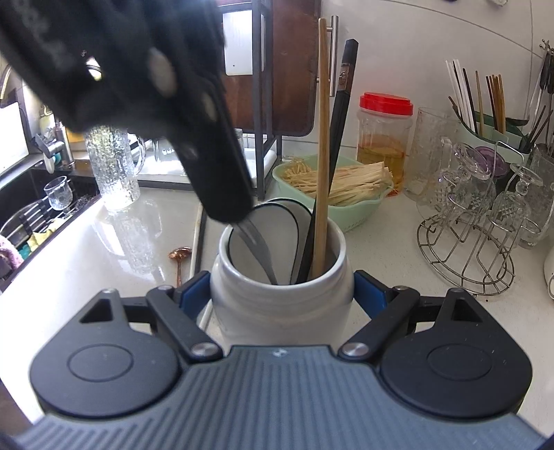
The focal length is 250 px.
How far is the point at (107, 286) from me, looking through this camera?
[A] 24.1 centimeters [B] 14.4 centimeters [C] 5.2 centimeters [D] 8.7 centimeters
A
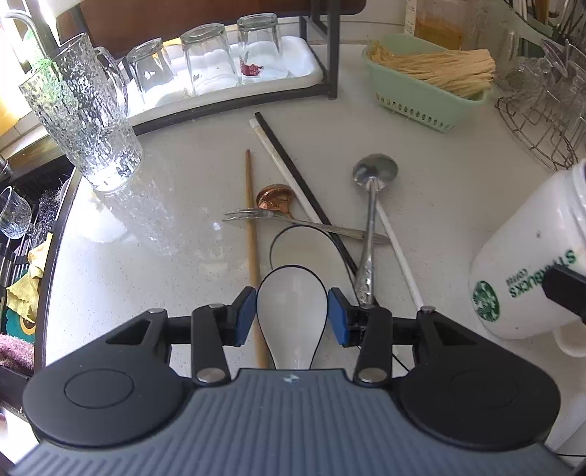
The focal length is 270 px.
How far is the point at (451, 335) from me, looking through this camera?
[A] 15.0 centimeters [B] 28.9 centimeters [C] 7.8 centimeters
C
